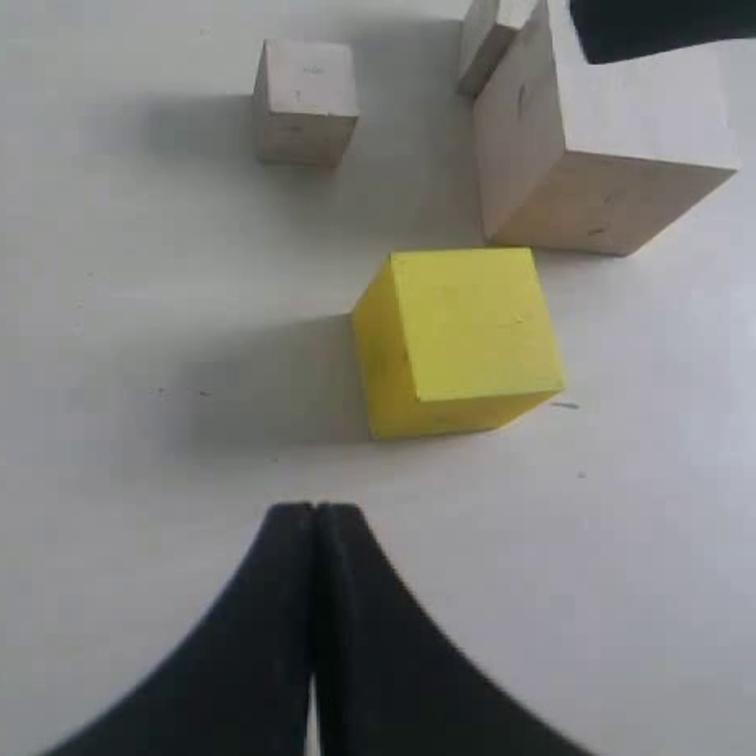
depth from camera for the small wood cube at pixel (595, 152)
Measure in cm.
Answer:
It's 31.6 cm away.
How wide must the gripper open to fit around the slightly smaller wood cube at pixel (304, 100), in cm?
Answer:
I'd estimate 4.7 cm.
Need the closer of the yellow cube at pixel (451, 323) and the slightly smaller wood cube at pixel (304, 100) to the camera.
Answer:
The yellow cube is closer to the camera.
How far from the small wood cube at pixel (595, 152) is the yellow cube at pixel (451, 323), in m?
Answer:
Estimated: 0.094 m.
